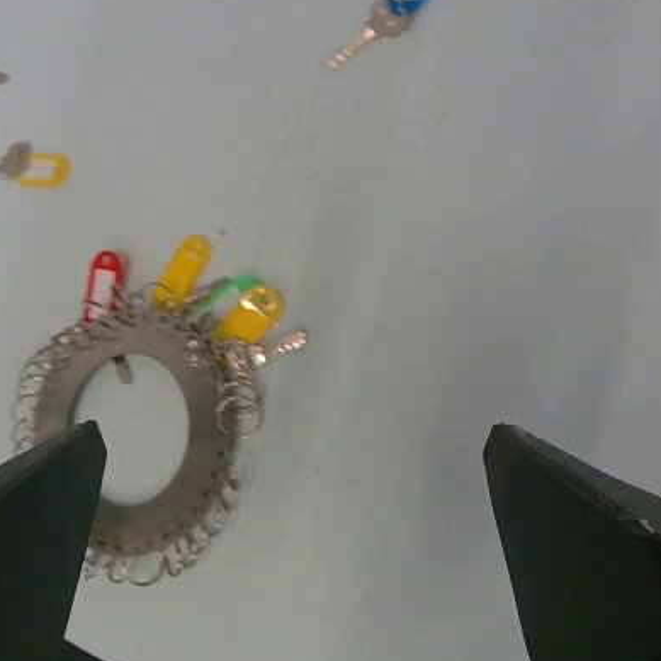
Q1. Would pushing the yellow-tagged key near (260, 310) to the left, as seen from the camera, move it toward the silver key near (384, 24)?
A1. no

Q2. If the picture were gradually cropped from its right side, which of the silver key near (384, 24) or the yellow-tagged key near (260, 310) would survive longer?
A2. the yellow-tagged key

